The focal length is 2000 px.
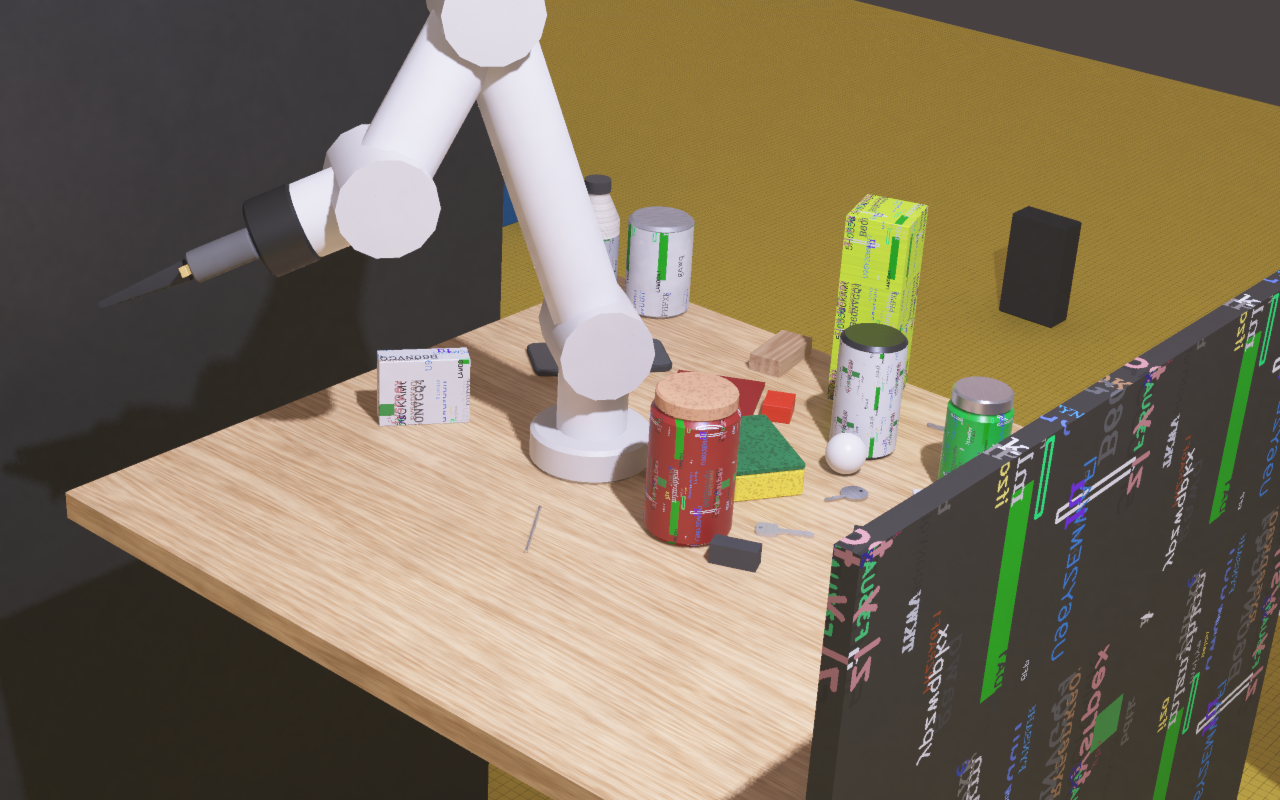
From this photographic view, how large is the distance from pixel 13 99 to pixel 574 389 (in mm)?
593

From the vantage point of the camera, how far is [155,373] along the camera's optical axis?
2.122 metres

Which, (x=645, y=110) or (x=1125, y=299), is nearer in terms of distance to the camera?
(x=1125, y=299)

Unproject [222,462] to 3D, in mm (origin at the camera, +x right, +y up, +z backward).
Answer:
(-394, -59, -1893)

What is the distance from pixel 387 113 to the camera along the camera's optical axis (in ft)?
5.604

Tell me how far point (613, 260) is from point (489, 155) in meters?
0.277

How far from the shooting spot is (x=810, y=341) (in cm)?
218.0

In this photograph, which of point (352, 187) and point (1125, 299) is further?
point (1125, 299)

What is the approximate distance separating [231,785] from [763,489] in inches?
35.63

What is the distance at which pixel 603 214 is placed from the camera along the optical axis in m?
2.209

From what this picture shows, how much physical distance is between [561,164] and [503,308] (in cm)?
273.6

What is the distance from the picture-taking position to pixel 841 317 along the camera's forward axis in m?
2.048

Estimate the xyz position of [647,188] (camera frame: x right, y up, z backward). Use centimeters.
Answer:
(2.0, 55.5, -525.8)

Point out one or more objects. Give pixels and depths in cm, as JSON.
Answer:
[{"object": "box", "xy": [879, 269], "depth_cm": 201.0}, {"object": "block", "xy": [779, 406], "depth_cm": 202.6}]

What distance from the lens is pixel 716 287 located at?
4.675 m

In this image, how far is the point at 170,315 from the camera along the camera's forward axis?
211.2cm

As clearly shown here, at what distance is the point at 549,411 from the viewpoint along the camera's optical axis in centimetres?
195.0

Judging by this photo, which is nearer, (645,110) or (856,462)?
(856,462)
